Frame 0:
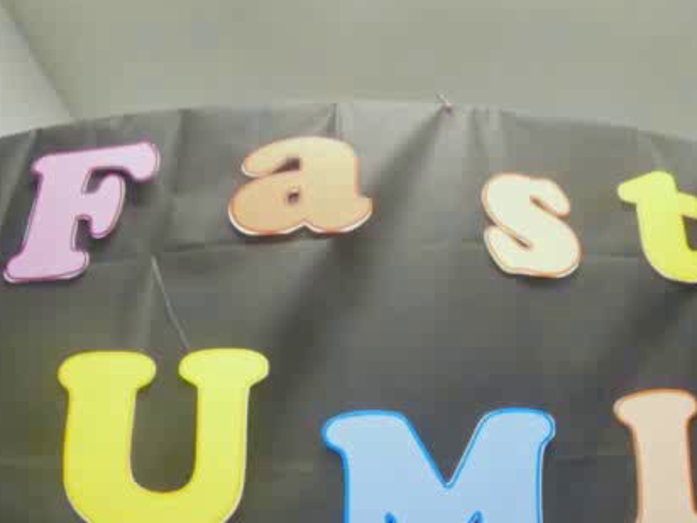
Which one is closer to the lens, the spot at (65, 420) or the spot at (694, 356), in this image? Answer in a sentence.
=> The spot at (65, 420) is closest.
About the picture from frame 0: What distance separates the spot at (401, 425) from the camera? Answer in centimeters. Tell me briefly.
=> Looks like 76.7 cm.
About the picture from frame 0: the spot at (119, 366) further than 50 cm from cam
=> yes
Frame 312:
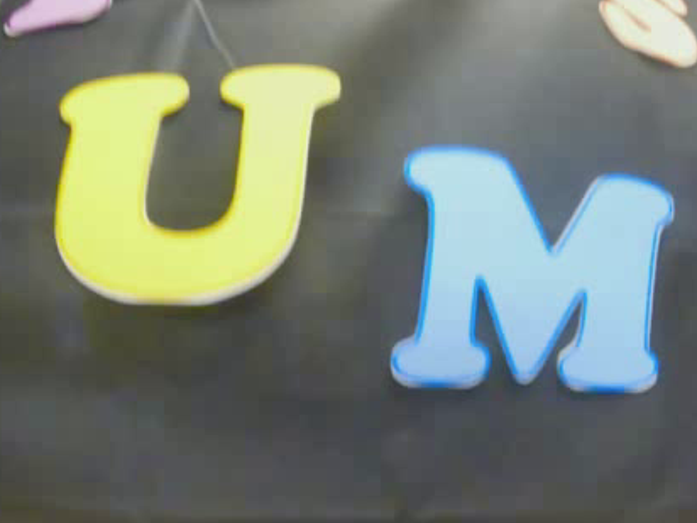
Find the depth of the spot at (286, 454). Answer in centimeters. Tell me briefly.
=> 58.9 cm or so.
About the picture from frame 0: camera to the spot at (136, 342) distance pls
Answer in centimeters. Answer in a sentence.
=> That's 82.5 cm.
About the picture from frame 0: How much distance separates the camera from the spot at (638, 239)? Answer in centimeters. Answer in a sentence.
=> It's about 99.0 cm away.
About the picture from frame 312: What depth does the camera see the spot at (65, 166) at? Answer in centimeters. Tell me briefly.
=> Close to 61.9 cm.
